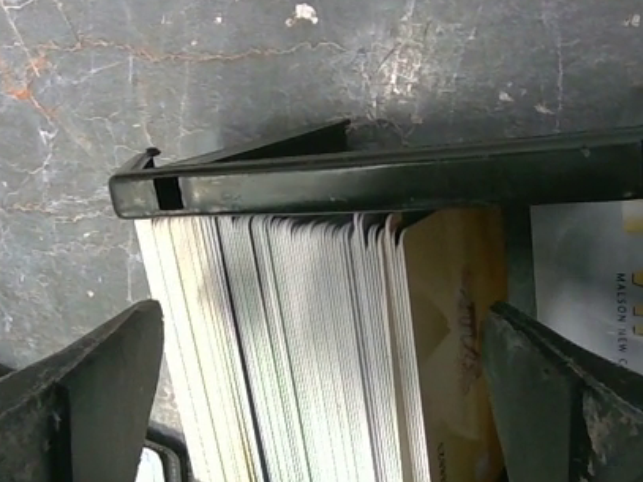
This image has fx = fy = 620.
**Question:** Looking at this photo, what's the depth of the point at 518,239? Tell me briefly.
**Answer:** In this image, the depth of the point at 518,239 is roughly 17.0 cm.

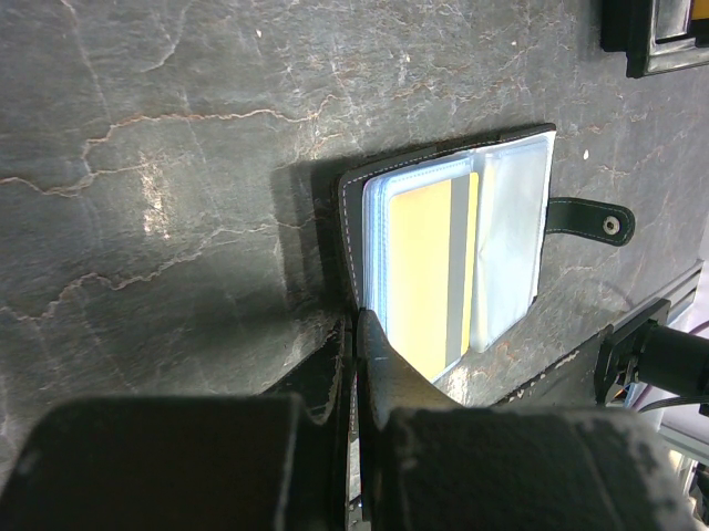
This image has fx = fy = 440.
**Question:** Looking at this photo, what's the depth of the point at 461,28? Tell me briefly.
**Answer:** In this image, the depth of the point at 461,28 is roughly 16.6 cm.

